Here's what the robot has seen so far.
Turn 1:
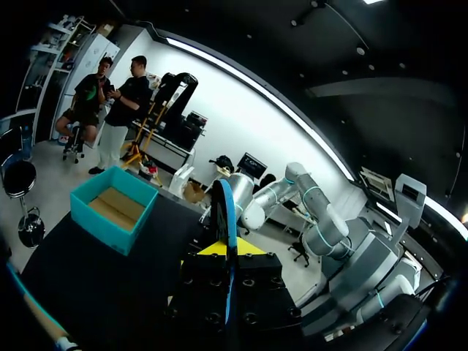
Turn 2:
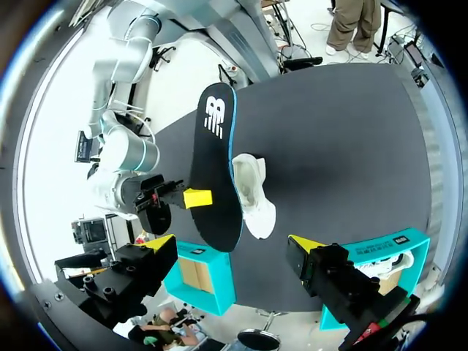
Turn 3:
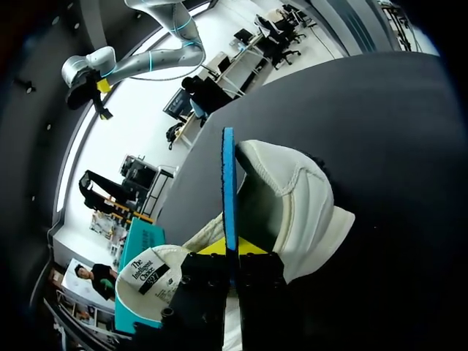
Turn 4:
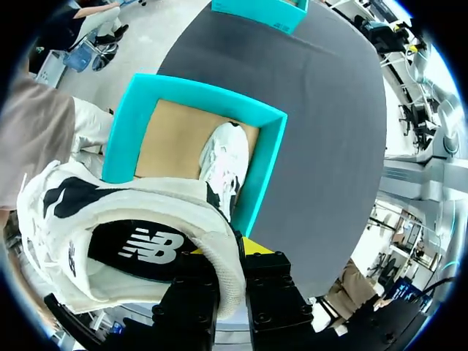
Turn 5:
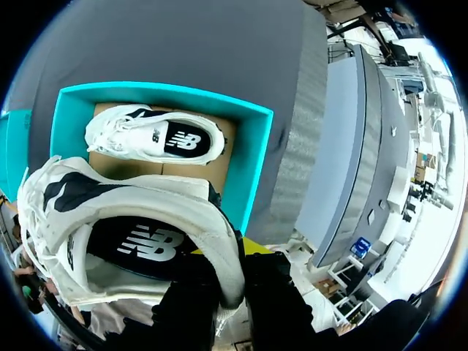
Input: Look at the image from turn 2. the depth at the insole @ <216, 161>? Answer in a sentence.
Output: The depth is 0.20 m.
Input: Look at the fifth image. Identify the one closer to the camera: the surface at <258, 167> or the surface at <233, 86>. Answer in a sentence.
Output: That would be the surface at <258, 167>.
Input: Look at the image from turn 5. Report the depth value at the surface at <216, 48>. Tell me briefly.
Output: About 0.26 m.
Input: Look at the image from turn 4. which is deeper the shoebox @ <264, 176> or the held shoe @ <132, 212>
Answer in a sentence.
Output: The shoebox is the more distant one.
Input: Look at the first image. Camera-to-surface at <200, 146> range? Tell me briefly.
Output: 3.08 m.
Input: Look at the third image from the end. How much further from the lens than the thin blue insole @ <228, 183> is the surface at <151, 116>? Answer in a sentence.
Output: The surface at <151, 116> is 2.39 m farther back.
